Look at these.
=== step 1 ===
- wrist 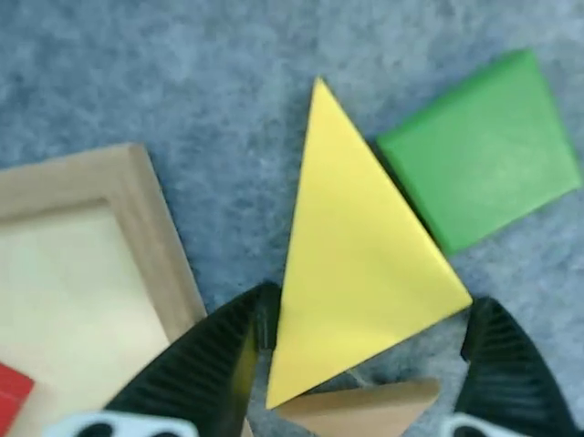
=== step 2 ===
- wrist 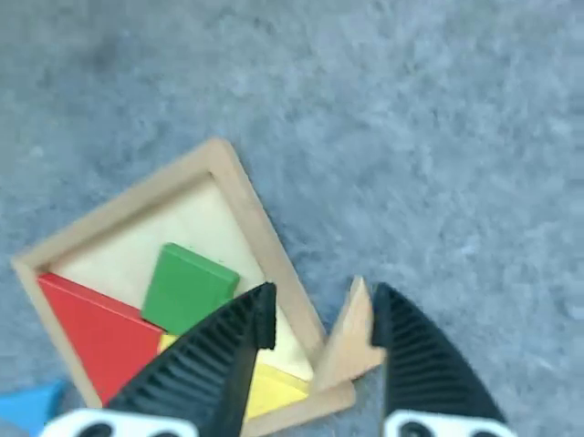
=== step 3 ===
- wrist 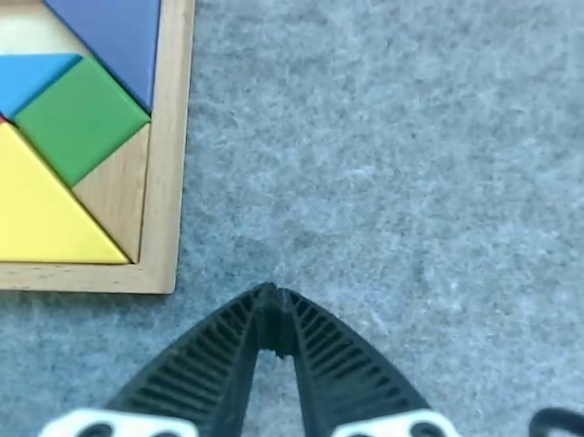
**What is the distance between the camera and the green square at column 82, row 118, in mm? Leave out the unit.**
141

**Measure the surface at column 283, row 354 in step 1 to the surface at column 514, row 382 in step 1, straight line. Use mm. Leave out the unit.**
57

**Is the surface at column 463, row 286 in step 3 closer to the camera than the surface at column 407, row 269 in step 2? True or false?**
true

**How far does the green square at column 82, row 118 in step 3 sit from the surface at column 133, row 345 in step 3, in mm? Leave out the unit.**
79

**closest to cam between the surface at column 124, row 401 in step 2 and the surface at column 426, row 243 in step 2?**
surface at column 124, row 401 in step 2

